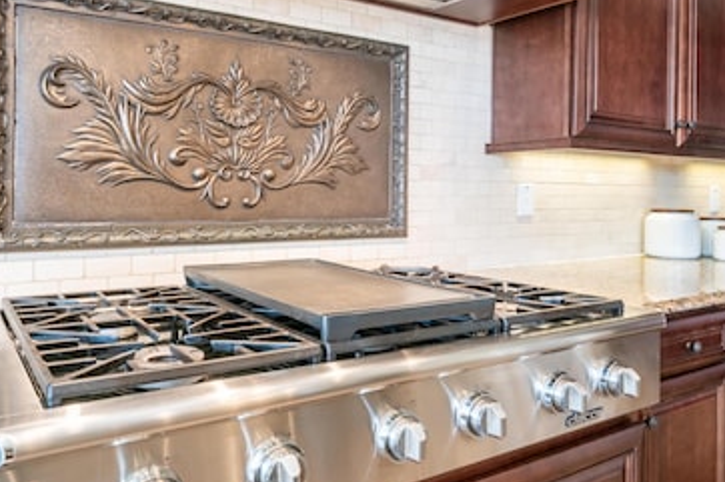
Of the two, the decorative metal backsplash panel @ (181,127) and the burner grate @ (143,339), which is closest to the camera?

It looks like the burner grate is nearer.

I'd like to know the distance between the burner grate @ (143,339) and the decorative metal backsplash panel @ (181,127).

Just about 60.2 cm.

